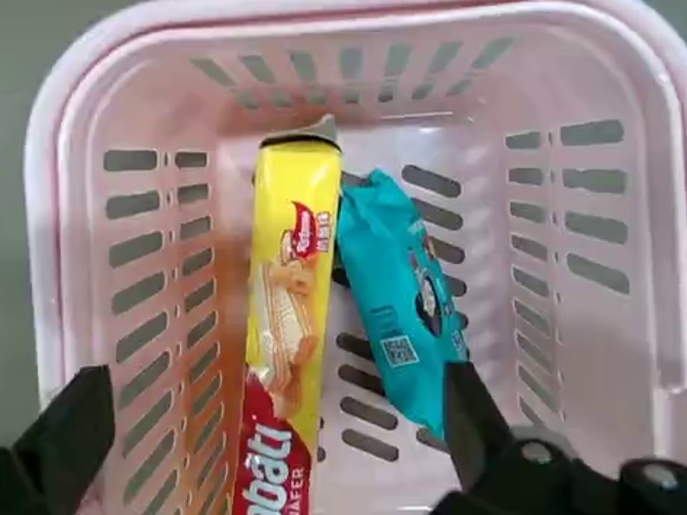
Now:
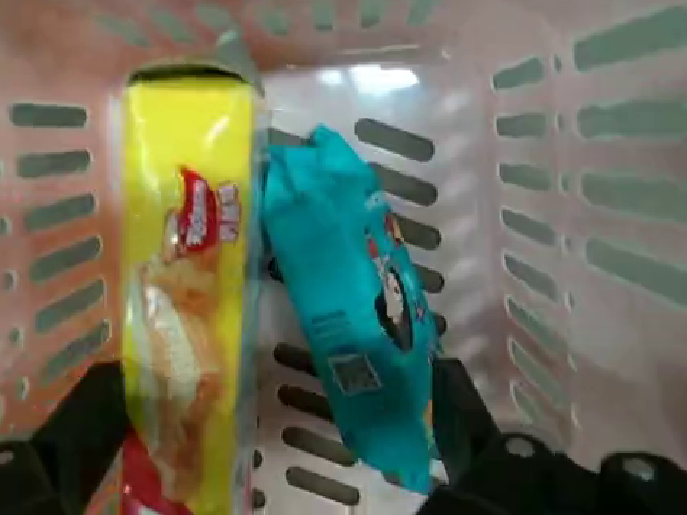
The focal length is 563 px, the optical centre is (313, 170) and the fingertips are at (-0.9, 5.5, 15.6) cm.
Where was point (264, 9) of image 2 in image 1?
[347, 90]
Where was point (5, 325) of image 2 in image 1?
[172, 303]
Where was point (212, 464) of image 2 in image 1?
[307, 396]
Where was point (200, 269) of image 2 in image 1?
[305, 268]
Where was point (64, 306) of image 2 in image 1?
[197, 295]
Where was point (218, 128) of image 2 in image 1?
[318, 177]
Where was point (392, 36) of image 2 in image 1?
[433, 106]
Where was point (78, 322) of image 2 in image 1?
[203, 309]
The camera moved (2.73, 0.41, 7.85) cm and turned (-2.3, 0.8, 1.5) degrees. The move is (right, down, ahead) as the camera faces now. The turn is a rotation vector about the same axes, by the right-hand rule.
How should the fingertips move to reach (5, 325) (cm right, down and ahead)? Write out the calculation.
Match in image 1: (172, 303)
Lens distortion: small
Corrected for the turn = (172, 303) rotated by (2.3, -0.8, -1.5) degrees = (168, 283)
Disparity in x = 168 - 5 = 163 px
Pixels from centre = 168 - 313 = -145 px
Depth = (focal length · move right - pixels from centre · move ahead) / disparity = (563 · 2.73 - (-145) · 7.85) / 163 = (1536.99 - (-1138.25)) / 163 = 2675.24 / 163 = 16.4 cm
Right of the camera ≈ -9.1 cm
Down from the camera ≈ 4.6 cm
Offset = (right, down, depth) - fingertips = (-9.1, 4.6, 16.4) - (-0.9, 5.5, 15.6) = (-8.2, -0.9, 0.8) cm
Between the fingers? no
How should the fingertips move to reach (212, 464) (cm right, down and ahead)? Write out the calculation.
Match in image 1: (307, 396)
Lens distortion: small
Corrected for the turn = (307, 396) rotated by (2.3, -0.8, -1.5) degrees = (305, 370)
Disparity in y = 370 - 464 = -94 px
Pixels from centre = 370 - 170 = 200 px
Depth = (focal length · move down - pixels from centre · move ahead) / disparity = (563 · 0.41 - 200 · 7.85) / (-94) = (230.83 - 1570) / (-94) = -1339.17 / (-94) = 14.2 cm
Right of the camera = (x - centre x) · depth / focal length = (212 - 313) · 14.2 / 563 = -2.5 cm
Down from the camera = (y - centre y) · depth / focal length = (464 - 170) · 14.2 / 563 = 7.4 cm
Offset = (right, down, depth) - fingertips = (-2.5, 7.4, 14.2) - (-0.9, 5.5, 15.6) = (-1.6, 1.9, -1.4) cm
Between the fingers? no
